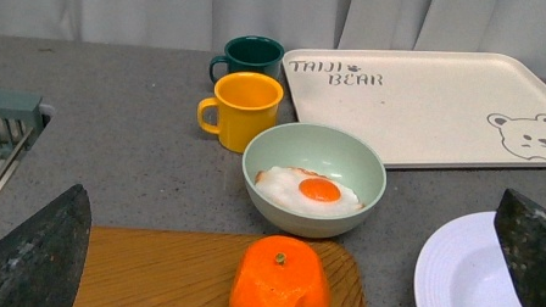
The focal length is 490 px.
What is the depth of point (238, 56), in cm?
63.9
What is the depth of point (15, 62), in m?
0.719
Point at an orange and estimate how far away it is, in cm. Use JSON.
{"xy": [278, 299], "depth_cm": 32.7}
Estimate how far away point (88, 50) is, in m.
0.757
